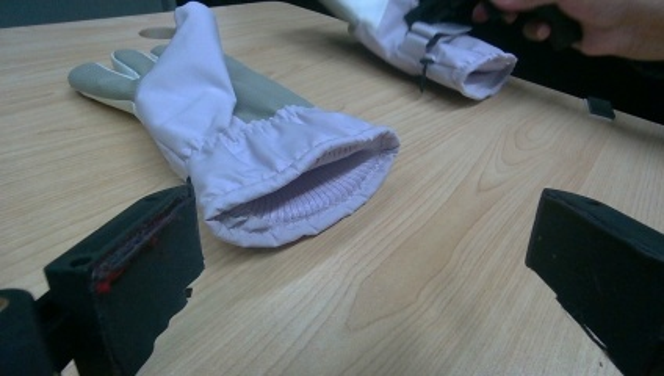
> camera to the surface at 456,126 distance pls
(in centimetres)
Estimated at 28.1 centimetres.
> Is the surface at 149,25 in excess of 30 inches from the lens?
No.
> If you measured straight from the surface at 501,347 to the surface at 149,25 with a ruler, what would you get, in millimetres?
About 480 millimetres, straight-line.
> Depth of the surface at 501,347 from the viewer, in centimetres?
It's roughly 13.4 centimetres from the lens.
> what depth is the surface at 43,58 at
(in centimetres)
That's 30.7 centimetres.
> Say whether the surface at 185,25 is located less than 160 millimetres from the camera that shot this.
No.
